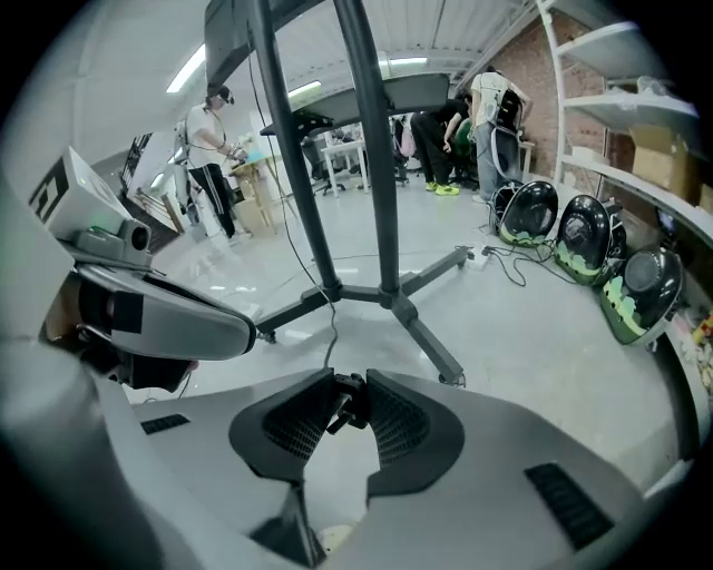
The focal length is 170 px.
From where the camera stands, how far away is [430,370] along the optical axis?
0.409 metres

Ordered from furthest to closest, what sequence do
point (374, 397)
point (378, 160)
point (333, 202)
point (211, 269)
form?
point (333, 202), point (211, 269), point (378, 160), point (374, 397)

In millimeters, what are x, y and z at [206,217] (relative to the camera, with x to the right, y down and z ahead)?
(-2835, -1321, 2527)

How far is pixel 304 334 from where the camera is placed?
57.9cm

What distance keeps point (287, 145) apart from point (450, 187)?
85.54 inches

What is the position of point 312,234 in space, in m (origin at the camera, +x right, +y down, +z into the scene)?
(-0.112, -0.140, 0.441)

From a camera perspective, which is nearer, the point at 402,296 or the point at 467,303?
the point at 402,296

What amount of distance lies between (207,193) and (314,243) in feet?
6.103

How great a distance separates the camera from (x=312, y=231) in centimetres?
43.5

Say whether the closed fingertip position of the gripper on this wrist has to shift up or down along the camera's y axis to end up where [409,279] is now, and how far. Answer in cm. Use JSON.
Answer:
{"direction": "up", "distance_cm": 7.1}

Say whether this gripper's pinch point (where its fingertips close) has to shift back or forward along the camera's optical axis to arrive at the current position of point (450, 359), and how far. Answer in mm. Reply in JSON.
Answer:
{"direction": "forward", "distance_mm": 208}

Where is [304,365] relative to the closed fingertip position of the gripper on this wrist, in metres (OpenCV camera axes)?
(-0.145, 0.194, 0.380)

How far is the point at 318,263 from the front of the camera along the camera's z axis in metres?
0.500

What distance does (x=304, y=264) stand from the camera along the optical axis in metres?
0.985

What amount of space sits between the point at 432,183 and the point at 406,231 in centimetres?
148.2

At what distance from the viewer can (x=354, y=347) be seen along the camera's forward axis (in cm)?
51.0

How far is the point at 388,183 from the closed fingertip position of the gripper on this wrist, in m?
0.320

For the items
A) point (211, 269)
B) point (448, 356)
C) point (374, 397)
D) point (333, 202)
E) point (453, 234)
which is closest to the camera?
point (374, 397)

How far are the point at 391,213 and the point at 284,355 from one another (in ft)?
1.741

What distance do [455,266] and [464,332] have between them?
1.213 feet

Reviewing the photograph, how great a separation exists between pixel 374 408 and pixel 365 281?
2.217ft

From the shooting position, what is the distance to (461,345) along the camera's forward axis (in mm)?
445

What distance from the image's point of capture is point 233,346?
0.257 feet

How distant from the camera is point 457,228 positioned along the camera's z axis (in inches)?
40.89

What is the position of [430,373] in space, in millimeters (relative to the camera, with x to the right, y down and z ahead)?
(205, 235, 402)

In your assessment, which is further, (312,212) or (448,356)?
(312,212)

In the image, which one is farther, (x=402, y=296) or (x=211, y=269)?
(x=211, y=269)
